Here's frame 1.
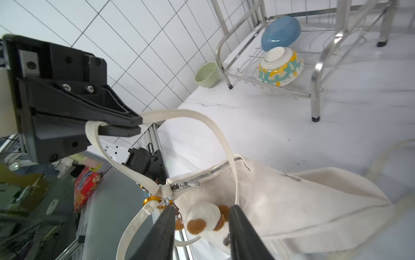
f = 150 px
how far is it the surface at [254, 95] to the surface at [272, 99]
6.6 cm

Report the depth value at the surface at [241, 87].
55.1 cm

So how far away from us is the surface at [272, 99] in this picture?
44.8 cm

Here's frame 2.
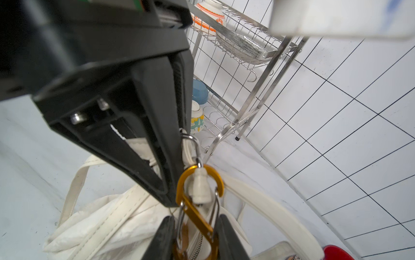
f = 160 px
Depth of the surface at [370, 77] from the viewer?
42.0 cm

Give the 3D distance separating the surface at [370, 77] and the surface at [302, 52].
16.4 cm

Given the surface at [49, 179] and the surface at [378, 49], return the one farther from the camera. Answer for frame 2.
the surface at [378, 49]

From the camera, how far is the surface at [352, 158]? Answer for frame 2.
47.2 cm

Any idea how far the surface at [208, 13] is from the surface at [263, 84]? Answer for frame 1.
46.6 cm

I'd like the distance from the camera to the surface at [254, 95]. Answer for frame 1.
49.7 cm

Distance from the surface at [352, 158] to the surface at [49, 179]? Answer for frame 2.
74.8 cm

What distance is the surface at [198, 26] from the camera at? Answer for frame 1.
65.0 cm

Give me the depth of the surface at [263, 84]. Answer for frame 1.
38.8 cm

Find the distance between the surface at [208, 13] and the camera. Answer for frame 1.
64.1 cm

